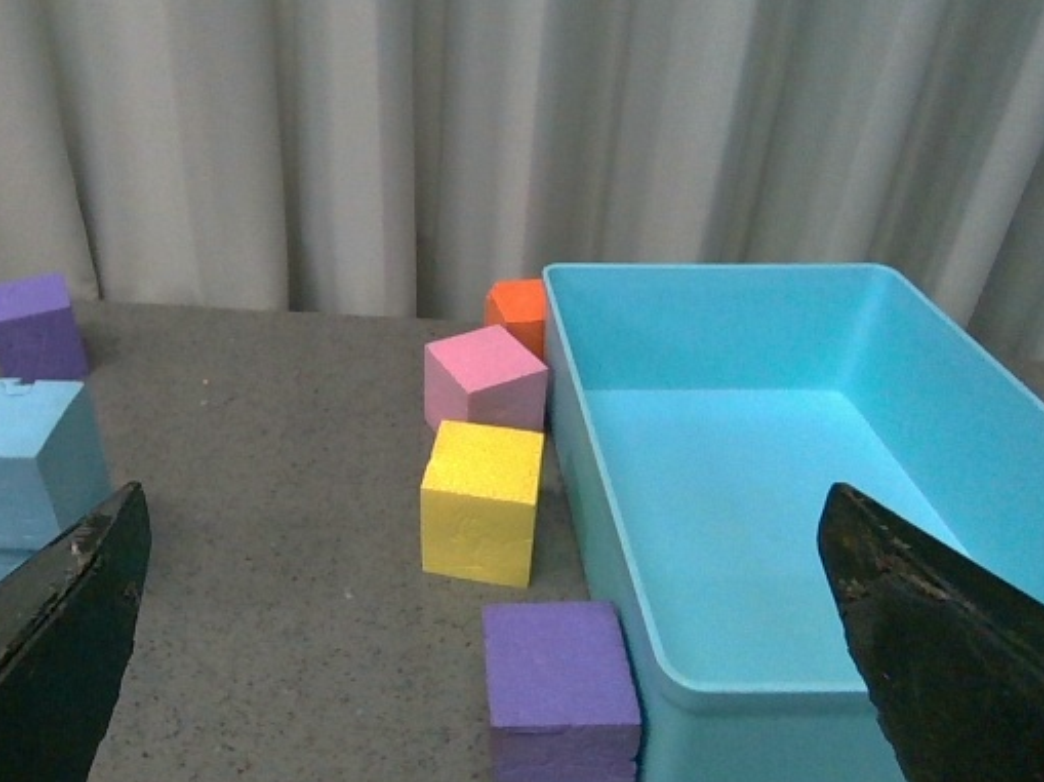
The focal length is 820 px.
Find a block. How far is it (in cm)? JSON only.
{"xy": [485, 466], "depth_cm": 43.5}
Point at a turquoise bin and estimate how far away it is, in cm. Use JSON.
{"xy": [720, 393], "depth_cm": 60.0}
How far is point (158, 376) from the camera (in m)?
0.62
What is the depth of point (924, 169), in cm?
63.7
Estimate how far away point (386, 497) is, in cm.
50.8
